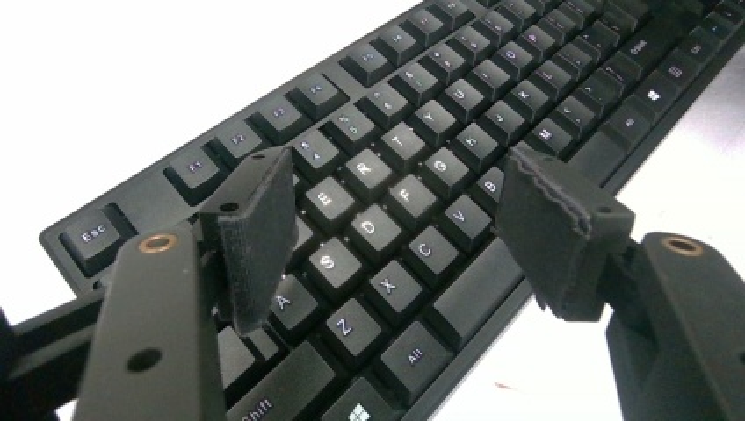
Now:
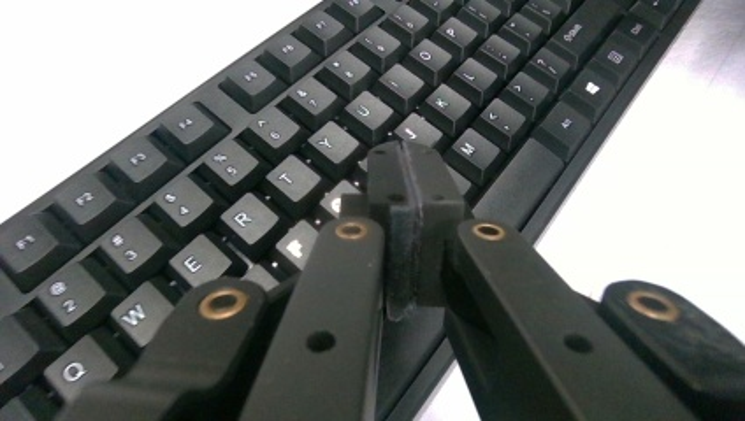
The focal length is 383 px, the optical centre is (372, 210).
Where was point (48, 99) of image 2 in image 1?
[188, 62]
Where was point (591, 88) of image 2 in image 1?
[652, 95]
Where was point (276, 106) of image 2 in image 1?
[388, 83]
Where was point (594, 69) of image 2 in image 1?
[656, 79]
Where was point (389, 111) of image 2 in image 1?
[480, 96]
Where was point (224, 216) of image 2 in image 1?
[348, 164]
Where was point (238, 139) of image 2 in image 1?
[356, 106]
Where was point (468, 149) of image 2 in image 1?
[545, 135]
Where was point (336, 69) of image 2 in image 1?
[436, 58]
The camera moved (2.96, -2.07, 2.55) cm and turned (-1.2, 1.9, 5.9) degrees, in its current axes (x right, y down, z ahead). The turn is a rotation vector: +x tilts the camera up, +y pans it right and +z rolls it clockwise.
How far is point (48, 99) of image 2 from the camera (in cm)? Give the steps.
In image 1: (188, 62)
Lens distortion: small
Without the rotation = (188, 62) rotated by (1.2, -1.9, -5.9) degrees = (155, 71)
Parallax in x = 155 - 48 = 107 px
Pixels from centre = 155 - 372 = -217 px
Depth = (focal length * move right - pixels from centre * move ahead) / parallax = (383 * 2.96 - (-217) * 2.55) / 107 = (1133.68 - (-553.35)) / 107 = 1687.03 / 107 = 15.8 cm
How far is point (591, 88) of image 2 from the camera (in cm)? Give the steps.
In image 1: (652, 95)
Lens distortion: small
Without the rotation = (652, 95) rotated by (1.2, -1.9, -5.9) degrees = (622, 62)
Parallax in x = 622 - 591 = 31 px
Pixels from centre = 622 - 372 = 250 px
Depth = (focal length * move right - pixels from centre * move ahead) / parallax = (383 * 2.96 - 250 * 2.55) / 31 = (1133.68 - 637.5) / 31 = 496.18 / 31 = 16.0 cm
